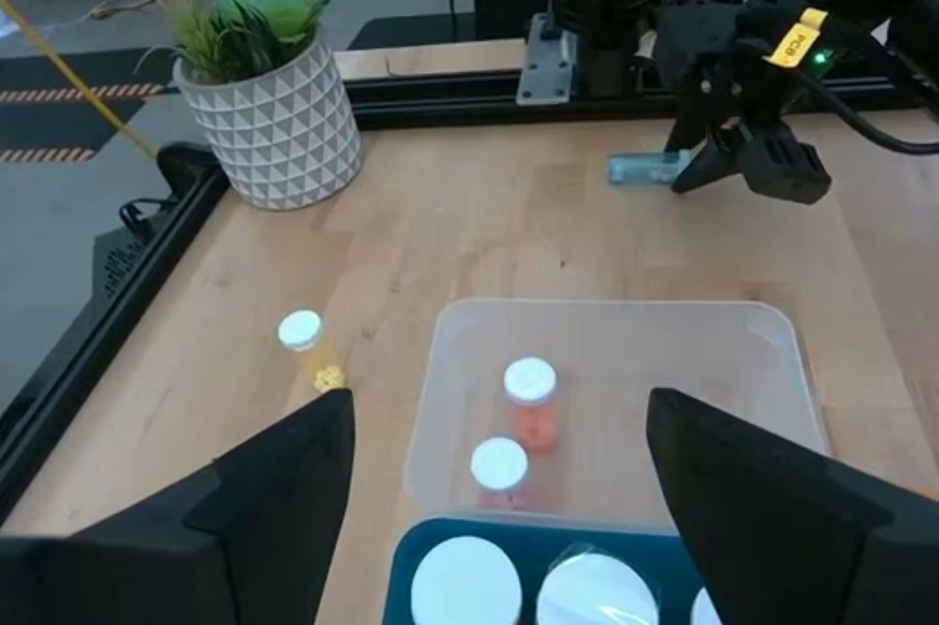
- so is the pink-orange medicine bottle at <528, 376> left of the tool tip or what
Return a boolean.
- False
- Along the tool's pointing axis, how far past the tip is the white cap at <465, 586>? Tell me briefly.
- Approximately 3.4 in.
- From the fingertips, how would one move along the gripper's axes to arrive at the potted plant at <257, 74>? Answer in a sentence.
- Move 6.4 in to the left, 3.1 in up and 15.3 in forward.
- How far apart sideways are the gripper tips and the white cap at <465, 586>, and in what direction? Answer in a sentence.
- It comes to 0.2 in to the left.
- Along the gripper's forward direction, how far do the fingertips have left to the pink-orange medicine bottle at <528, 376>? Tell me briefly.
- About 6.8 in along the axis.
- I want to point straight at the white cap at <465, 586>. In my camera view, up or down? Answer in a sentence.
- Camera frame says down.
